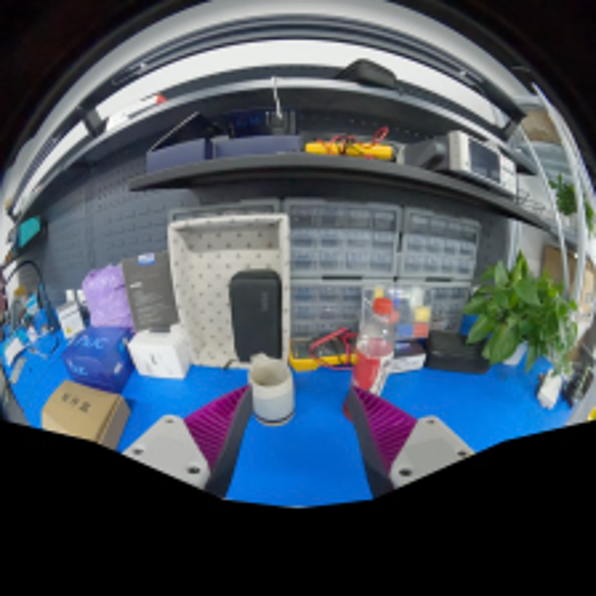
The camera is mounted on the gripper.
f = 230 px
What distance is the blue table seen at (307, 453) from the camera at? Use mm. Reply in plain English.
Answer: The distance from the camera to the blue table seen at (307, 453) is 321 mm.
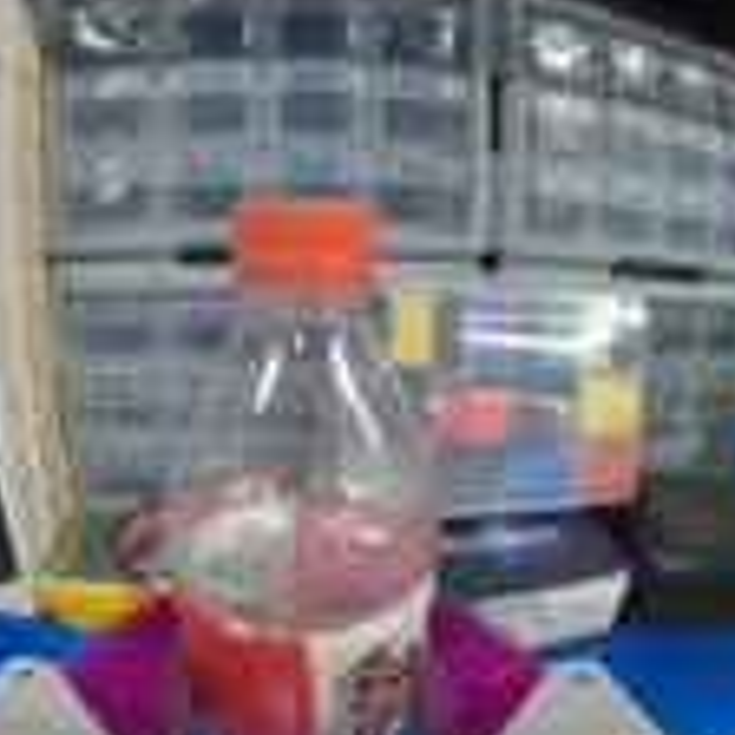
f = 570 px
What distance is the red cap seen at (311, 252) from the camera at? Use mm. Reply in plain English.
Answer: The distance from the camera to the red cap seen at (311, 252) is 91 mm.
